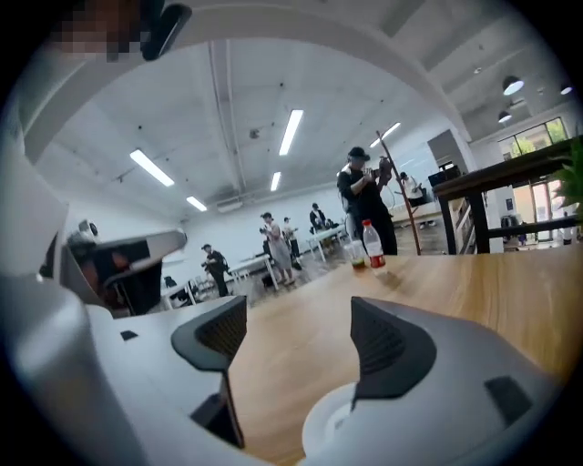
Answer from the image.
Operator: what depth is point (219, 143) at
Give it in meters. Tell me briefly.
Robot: That's 2.60 meters.
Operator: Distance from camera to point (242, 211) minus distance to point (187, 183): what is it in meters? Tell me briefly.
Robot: About 2.43 meters further away.
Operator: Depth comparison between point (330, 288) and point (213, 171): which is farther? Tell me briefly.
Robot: Point (213, 171) sits farther back.
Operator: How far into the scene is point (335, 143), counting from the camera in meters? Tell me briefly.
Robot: The depth is 4.60 meters.
